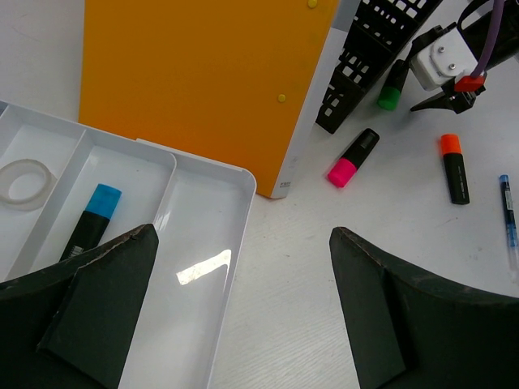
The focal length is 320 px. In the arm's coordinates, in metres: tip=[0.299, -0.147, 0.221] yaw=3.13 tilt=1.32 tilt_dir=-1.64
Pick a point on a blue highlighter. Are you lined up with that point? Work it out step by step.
Blue highlighter: at (93, 218)
Spot straight below the gripper: (207, 293)
Gap right in the image ≈ -0.120 m
Gap up in the image ≈ 0.065 m
Image right, in the arm's axes = (cos(yaw), sin(yaw)) = (cos(3.13), sin(3.13)) = (-1.000, 0.012)
Image up, in the arm's axes = (-sin(yaw), cos(yaw)) = (-0.012, -1.000)
Move = gap right · image right + gap up · image up = -0.120 · (-1.000, 0.012) + 0.065 · (-0.012, -1.000) = (0.119, -0.066) m
Target = tip + move = (0.299, -0.147) + (0.119, -0.066) = (0.418, -0.213) m
Length of the move = √(0.119² + (-0.066)²) = 0.136 m
Lined up (within 0.02 m)? 0.136 ≥ 0.02, so no
